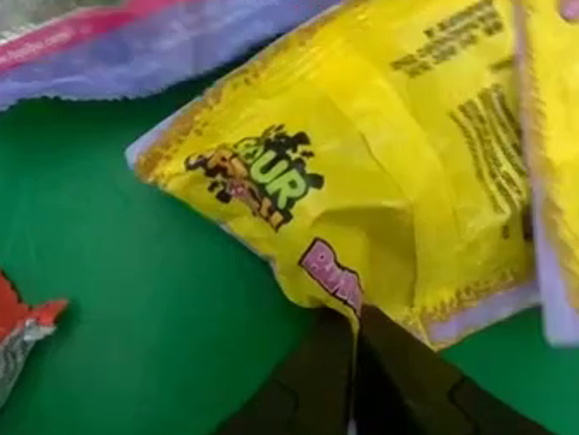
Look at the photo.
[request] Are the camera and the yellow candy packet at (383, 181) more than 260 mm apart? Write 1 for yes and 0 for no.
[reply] 0
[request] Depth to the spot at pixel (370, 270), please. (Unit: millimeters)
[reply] 106
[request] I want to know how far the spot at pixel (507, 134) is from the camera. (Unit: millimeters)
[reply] 113
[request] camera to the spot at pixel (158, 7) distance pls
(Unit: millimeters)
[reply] 110
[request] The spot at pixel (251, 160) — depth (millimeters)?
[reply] 100
